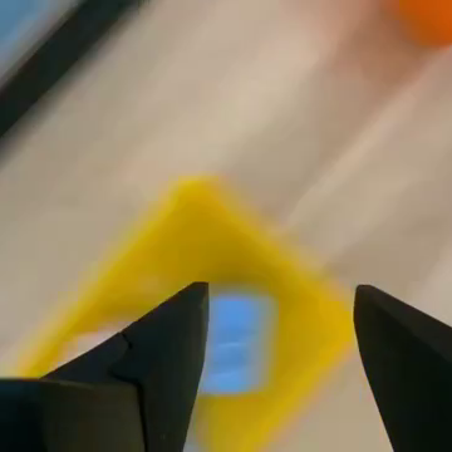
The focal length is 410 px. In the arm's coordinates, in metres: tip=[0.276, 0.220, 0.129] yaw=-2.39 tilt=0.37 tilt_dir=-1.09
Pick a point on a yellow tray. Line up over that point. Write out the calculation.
Yellow tray: pixel (201, 242)
Spot straight below the gripper: (236, 262)
Gap right in the picture: about -0.020 m
Gap up in the picture: about 0.012 m
Picture right, in the arm's axes = (cos(yaw), sin(yaw)) = (cos(-2.39), sin(-2.39)) = (-0.731, -0.683)
Picture up, in the arm's axes = (-sin(yaw), cos(yaw)) = (0.683, -0.731)
Move = gap right * picture right + gap up * picture up = -0.020 * (-0.731, -0.683) + 0.012 * (0.683, -0.731) = (0.023, 0.005) m
Target = tip + move = (0.276, 0.220) + (0.023, 0.005) = (0.299, 0.225) m
Distance to move = sqrt(0.023^2 + 0.005^2) = 0.024 m
Lined up before moving (within 0.02 m)? 0.024 >= 0.02, so no
